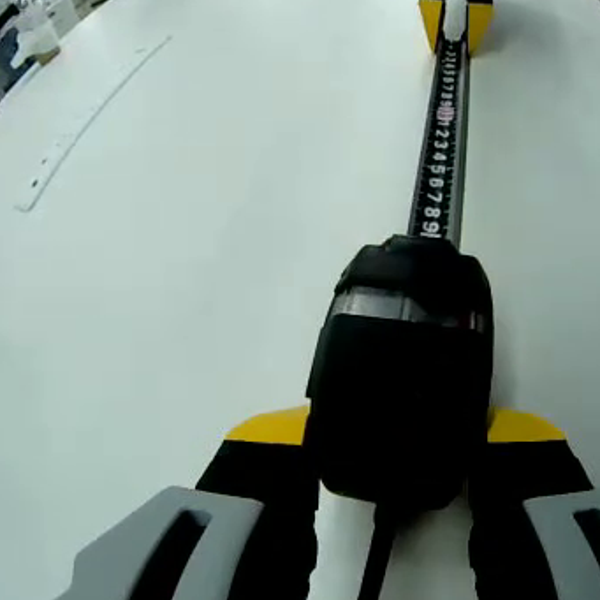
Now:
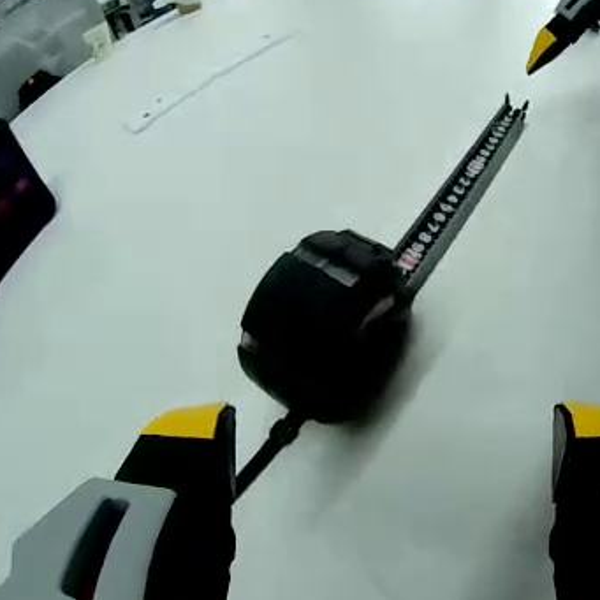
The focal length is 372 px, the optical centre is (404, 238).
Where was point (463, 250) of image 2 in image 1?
[474, 212]
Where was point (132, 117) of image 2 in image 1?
[22, 191]
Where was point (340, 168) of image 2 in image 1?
[286, 162]
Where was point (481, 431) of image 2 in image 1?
[588, 402]
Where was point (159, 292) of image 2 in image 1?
[133, 402]
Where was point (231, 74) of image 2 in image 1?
[113, 104]
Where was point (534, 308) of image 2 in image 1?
[575, 250]
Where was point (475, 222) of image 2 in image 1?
[473, 175]
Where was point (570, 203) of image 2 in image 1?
[553, 126]
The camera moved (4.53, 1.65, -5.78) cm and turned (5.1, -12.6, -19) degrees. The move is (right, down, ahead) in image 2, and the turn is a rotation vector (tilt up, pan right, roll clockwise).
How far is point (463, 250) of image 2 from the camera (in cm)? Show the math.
In image 1: (474, 212)
Lens distortion: small
Without the rotation = (474, 212) rotated by (-5.1, 12.6, 19) degrees = (562, 284)
Shift in x = 562 − 463 = 99 px
Pixels from centre = 562 − 404 = 158 px
Depth = (focal length × move right − pixels from centre × move ahead) ÷ shift = (372 × 4.53 − 158 × (-5.78)) ÷ 99 = (1685.16 − (-913.24)) ÷ 99 = 2598.4 ÷ 99 = 26.2 cm
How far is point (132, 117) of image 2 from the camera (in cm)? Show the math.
In image 1: (22, 191)
Lens distortion: too large to triangulate
Estimated depth ≈ 39.2 cm
